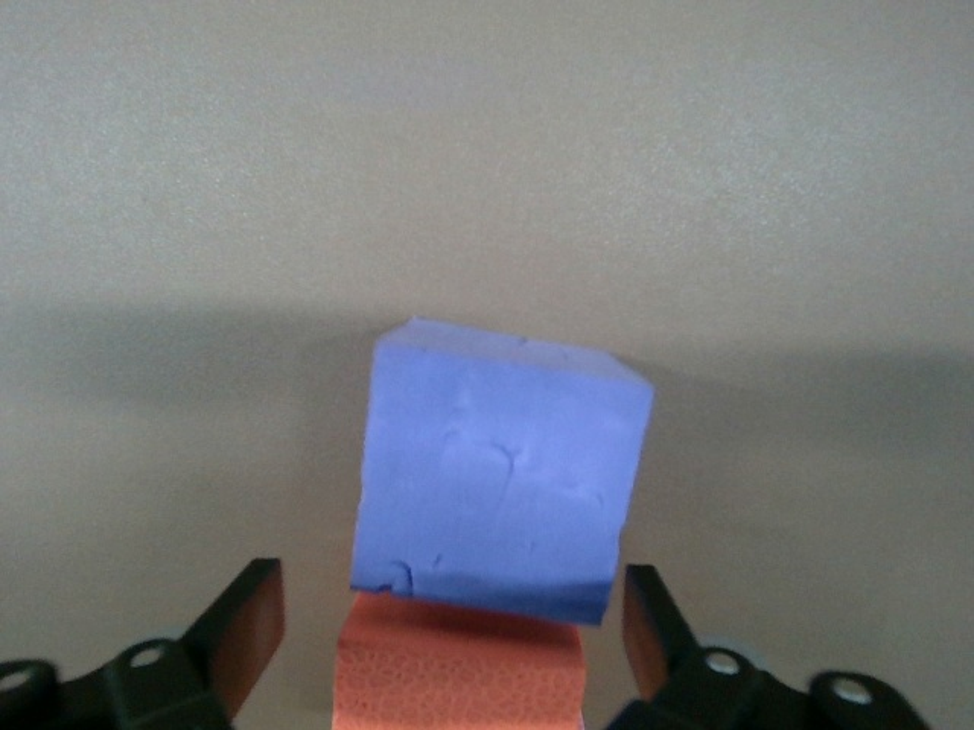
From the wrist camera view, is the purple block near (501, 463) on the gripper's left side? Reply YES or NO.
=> NO
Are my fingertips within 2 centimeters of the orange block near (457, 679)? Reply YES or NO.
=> NO
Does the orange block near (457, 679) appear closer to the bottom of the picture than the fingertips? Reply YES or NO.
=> YES
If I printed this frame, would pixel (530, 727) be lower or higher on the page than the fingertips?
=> lower
